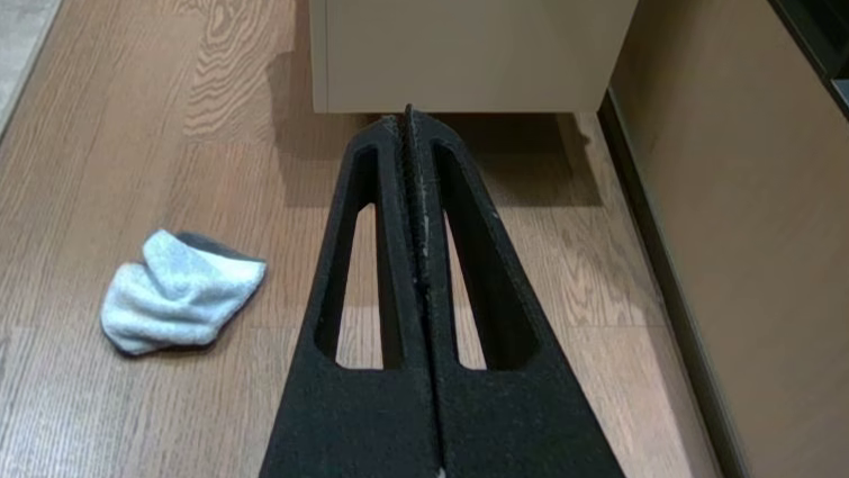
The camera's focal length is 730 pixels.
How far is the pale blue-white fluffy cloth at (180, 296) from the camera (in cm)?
88.7
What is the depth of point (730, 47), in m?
0.743
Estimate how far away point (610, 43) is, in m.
0.880
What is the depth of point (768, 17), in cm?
67.6
